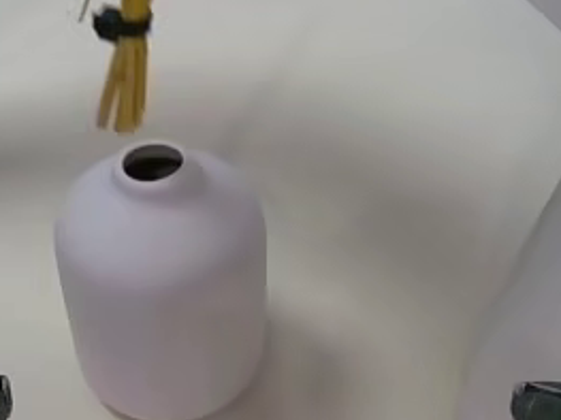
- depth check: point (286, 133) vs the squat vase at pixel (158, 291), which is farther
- Point (286, 133)
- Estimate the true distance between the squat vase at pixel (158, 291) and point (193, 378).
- Roughly 4.1 centimeters
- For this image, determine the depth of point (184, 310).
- Roughly 25.5 centimeters
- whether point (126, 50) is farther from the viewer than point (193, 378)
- No
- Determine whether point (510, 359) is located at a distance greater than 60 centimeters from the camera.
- No
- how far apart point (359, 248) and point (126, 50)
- Roughly 17.2 centimeters
